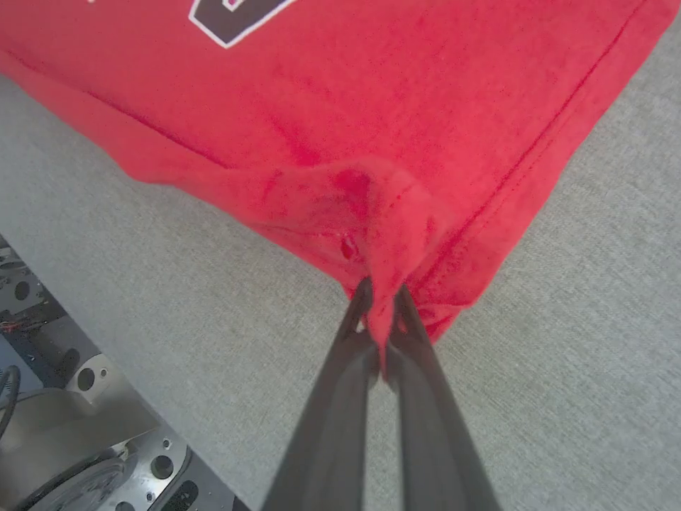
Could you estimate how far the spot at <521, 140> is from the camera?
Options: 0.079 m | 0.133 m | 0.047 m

0.133 m

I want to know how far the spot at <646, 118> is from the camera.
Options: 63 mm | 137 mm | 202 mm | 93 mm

137 mm

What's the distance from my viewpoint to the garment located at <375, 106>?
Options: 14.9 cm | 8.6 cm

14.9 cm

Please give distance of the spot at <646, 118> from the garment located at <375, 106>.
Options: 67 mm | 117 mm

117 mm

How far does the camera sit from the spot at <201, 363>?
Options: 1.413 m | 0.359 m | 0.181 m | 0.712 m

0.181 m

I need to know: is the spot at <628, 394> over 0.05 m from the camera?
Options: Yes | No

Yes

